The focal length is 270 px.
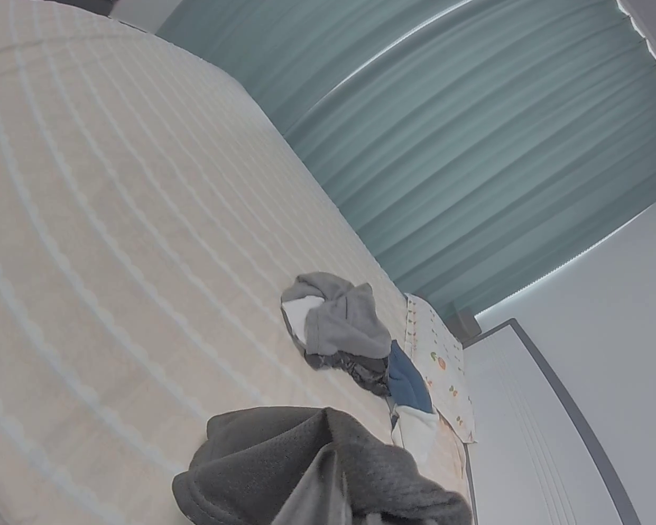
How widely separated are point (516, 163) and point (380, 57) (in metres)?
1.010

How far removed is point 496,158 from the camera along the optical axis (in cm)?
140.7

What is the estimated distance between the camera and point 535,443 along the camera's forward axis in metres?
0.609

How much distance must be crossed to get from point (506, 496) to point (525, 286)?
1.362 m

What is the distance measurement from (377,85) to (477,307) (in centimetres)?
153.0

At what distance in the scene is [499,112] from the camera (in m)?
1.335

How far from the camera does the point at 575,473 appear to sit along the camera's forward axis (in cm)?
43.0

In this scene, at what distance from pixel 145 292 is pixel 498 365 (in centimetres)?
133.0

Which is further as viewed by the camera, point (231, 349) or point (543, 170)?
point (543, 170)

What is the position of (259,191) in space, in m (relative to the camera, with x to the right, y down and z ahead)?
(-0.195, -0.206, 0.781)

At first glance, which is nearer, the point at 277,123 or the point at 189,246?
the point at 189,246

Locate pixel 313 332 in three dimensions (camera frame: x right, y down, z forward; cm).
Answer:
(-2.7, 12.5, 48.0)

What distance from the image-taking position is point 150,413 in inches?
9.28

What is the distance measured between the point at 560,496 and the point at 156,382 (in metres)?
0.963

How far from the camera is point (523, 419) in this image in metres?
0.722

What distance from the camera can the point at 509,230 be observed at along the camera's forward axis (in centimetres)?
148.2

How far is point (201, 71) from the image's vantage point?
1019 millimetres

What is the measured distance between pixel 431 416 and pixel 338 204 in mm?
1427

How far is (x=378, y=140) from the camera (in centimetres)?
158.4

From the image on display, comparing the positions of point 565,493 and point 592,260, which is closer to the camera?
point 565,493

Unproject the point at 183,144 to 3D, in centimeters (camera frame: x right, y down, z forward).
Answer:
(-33.9, -28.3, 59.6)

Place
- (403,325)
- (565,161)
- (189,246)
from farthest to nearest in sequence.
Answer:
(565,161), (403,325), (189,246)

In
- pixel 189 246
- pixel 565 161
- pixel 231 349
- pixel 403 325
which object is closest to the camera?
pixel 231 349
